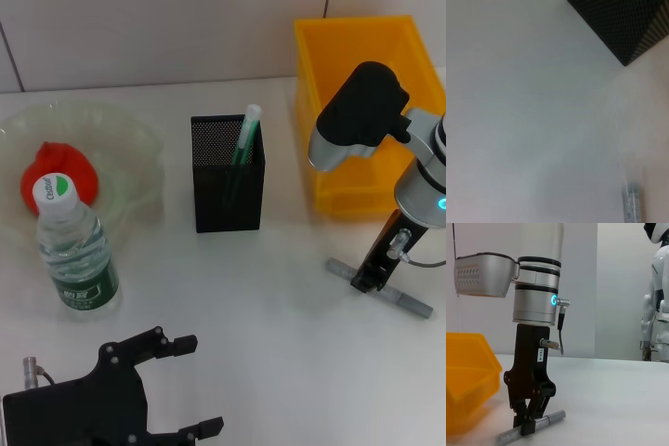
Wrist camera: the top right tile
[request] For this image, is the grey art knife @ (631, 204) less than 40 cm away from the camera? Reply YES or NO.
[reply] YES
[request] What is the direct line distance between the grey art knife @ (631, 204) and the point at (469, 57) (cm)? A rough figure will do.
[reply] 16
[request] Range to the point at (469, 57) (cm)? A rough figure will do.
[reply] 21
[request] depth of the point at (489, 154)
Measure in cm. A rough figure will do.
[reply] 20
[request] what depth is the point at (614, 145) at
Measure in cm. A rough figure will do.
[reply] 19
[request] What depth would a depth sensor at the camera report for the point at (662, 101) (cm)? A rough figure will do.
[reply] 20
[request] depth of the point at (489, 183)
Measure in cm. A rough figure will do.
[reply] 19
